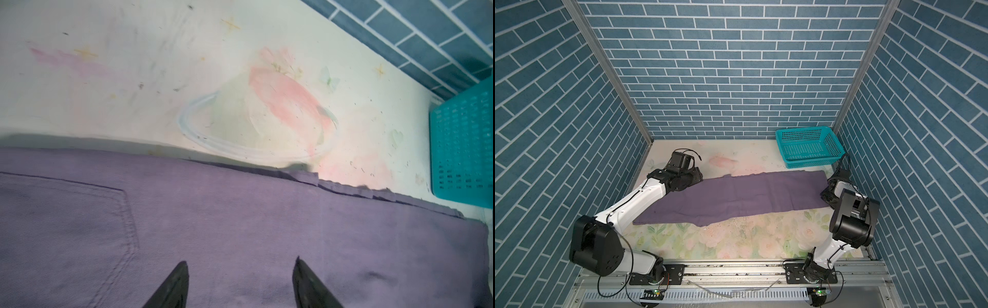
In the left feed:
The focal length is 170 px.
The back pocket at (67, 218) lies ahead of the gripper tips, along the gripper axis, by seven centimetres.
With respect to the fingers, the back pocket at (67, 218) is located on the left.
